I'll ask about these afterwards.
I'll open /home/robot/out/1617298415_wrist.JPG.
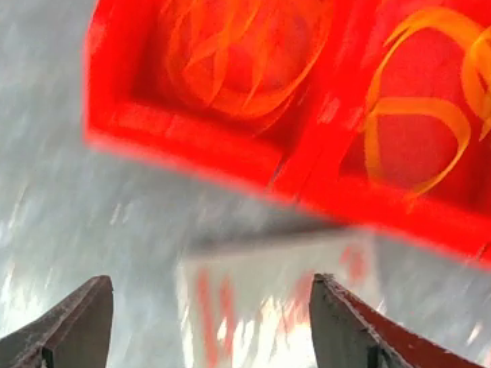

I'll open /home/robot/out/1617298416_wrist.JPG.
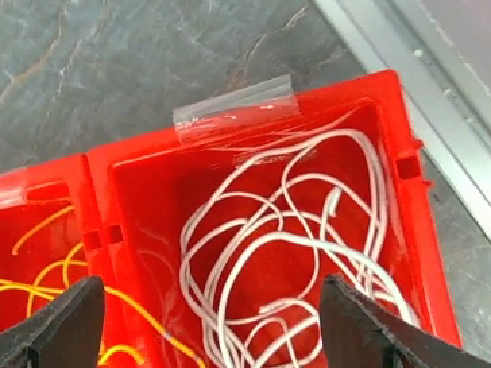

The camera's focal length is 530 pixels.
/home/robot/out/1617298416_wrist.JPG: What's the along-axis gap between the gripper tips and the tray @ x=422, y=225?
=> 1.3 inches
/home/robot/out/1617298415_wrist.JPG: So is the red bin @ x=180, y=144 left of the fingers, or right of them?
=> left
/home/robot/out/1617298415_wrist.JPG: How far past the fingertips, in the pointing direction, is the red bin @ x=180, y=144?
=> 5.0 inches
